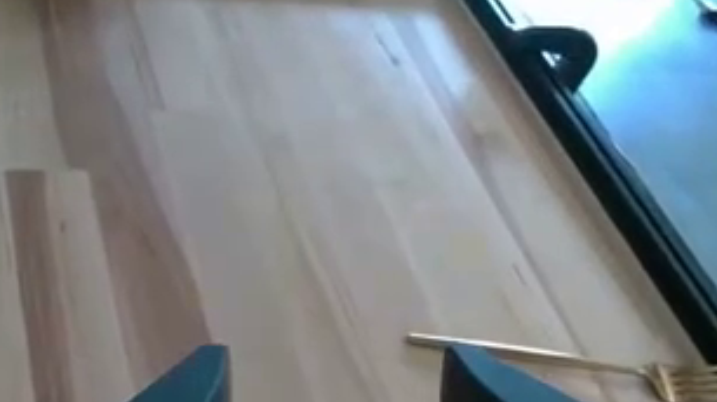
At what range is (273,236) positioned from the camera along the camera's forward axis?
43.7 cm

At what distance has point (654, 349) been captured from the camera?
49.6cm

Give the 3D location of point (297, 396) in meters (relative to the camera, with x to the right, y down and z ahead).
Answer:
(-0.031, 0.097, 0.374)

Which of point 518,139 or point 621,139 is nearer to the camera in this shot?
point 518,139

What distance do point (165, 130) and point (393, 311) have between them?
17.5 cm

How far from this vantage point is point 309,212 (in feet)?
1.511

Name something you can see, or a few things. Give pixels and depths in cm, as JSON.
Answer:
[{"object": "fork", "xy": [595, 367], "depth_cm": 46.4}]

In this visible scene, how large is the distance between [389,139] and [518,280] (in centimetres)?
12.9

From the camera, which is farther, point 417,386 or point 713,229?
point 713,229

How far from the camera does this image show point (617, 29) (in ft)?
9.413

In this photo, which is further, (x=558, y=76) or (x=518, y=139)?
(x=558, y=76)

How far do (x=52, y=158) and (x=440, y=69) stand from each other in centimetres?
32.2

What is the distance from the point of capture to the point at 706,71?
2898 millimetres

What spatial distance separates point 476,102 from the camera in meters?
0.605

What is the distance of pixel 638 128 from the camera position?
246.9cm

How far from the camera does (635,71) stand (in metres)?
2.706

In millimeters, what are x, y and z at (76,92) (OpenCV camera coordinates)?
(-172, -66, 452)

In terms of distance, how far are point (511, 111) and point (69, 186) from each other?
0.353m
